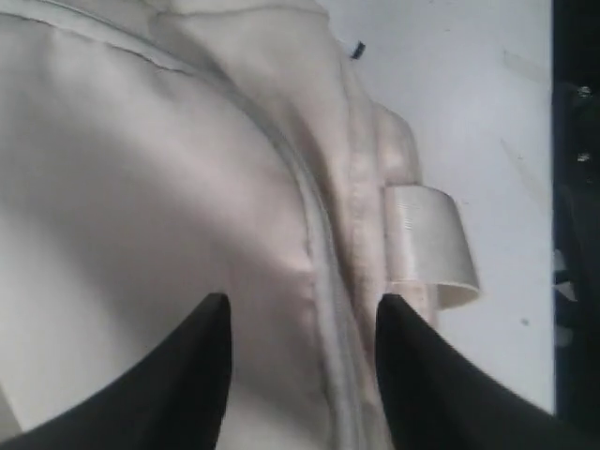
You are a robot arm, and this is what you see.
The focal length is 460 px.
After a 9 cm push forward along its pointing axis, is the end effector still shy of the pale grey zipper at 323,282? (Y/N)
=> N
Exercise: find the lateral displacement from the fingertips to the pale grey zipper at 323,282.
=> Right: 0.7 cm
